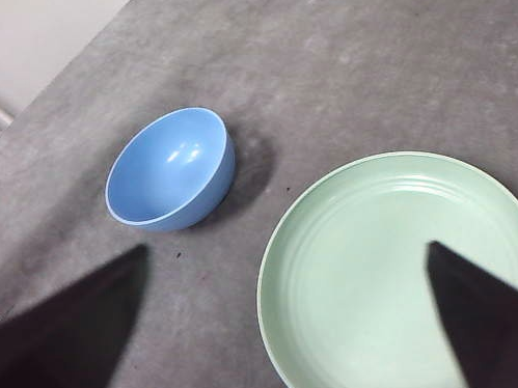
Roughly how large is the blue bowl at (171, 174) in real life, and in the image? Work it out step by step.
Actual span ≈ 12.9 cm
Opposite edges: (124, 222), (223, 123)
Span in the image = √((223 − 124)² + (222 − 123)²) = 140 px
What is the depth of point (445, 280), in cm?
10.7
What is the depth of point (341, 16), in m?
0.560
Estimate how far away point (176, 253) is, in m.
0.445
